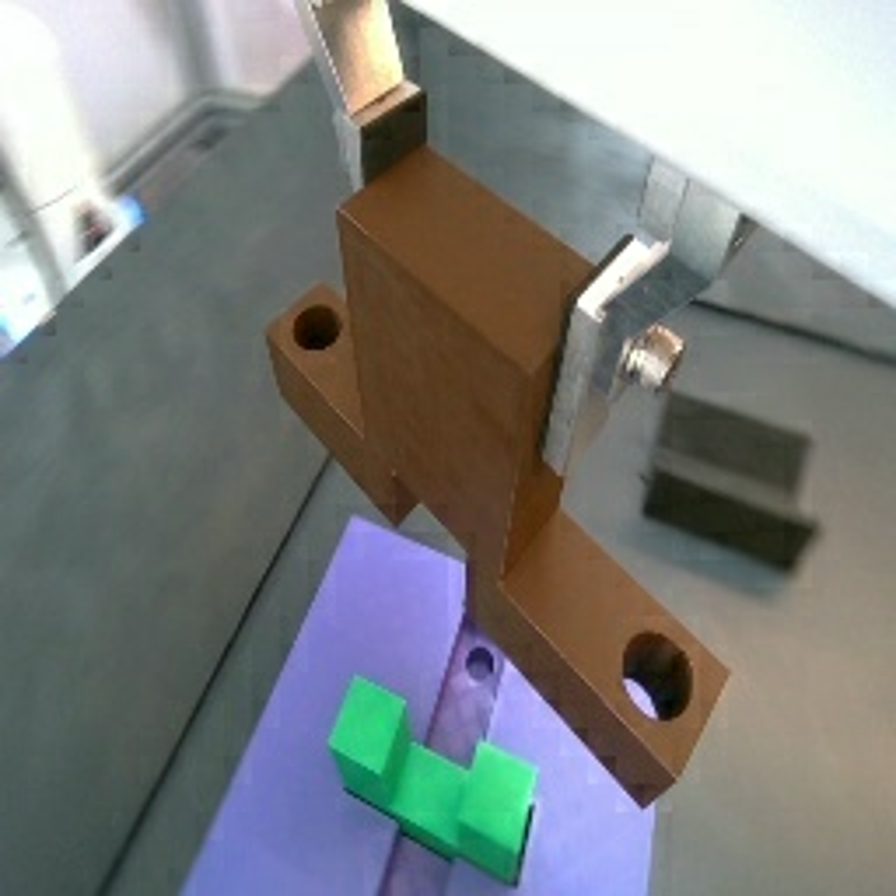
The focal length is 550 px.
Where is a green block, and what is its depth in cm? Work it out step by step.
Location: (491, 820)
Edge pixels: (460, 805), (525, 818)
Apparent size = √((525 - 460)² + (818 - 805)²) = 66 px
Physical size ≈ 3.1 cm
Distance from the camera = focal length × physical size / apparent size = 550 × 3.1 / 66 = 25.8 cm
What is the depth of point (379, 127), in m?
0.144
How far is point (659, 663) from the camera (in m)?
0.182
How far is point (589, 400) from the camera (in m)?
0.126
